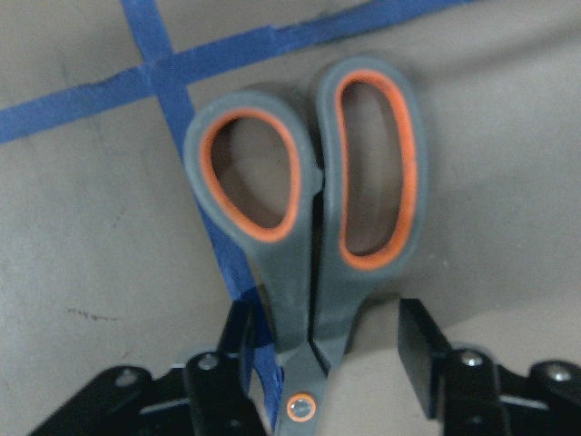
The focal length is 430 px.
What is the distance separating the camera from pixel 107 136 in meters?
0.142

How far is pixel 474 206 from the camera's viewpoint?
155 mm

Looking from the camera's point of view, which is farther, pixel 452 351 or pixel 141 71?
pixel 141 71

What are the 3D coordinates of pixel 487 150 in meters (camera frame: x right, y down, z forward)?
(0.067, -0.024, 0.151)

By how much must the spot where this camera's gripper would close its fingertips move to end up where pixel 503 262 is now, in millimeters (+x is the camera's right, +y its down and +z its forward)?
(66, -21, 0)

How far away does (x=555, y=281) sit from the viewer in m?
0.162

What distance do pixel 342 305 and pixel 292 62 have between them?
0.278 feet

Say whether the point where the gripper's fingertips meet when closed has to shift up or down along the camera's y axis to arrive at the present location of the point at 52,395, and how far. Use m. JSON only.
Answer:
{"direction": "down", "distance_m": 0.028}

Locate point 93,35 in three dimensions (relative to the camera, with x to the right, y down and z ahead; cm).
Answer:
(-6.6, -5.8, 13.6)

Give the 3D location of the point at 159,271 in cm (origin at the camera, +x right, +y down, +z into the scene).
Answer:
(-4.9, 1.9, 15.1)

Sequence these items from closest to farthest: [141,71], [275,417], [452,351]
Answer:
[452,351] < [141,71] < [275,417]

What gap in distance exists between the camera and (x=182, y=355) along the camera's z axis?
0.154m

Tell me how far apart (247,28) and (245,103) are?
2.6 cm

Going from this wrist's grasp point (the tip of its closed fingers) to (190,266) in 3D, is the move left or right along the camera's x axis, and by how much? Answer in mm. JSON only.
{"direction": "left", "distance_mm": 50}

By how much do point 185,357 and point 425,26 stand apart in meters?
0.142

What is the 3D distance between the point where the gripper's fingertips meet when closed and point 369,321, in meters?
0.015

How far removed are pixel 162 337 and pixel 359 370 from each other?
0.246 feet

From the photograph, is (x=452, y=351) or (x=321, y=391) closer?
(x=452, y=351)

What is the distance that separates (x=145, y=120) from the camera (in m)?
0.142

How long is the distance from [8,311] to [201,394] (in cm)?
10.1

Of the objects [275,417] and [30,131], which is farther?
[275,417]

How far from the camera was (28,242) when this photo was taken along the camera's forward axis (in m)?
0.146

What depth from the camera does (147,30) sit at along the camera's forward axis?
0.447 ft

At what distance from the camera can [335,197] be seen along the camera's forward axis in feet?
0.468

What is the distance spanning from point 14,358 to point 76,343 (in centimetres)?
2.3

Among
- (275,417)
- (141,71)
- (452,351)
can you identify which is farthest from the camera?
(275,417)

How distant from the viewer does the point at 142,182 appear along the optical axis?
14.5 centimetres
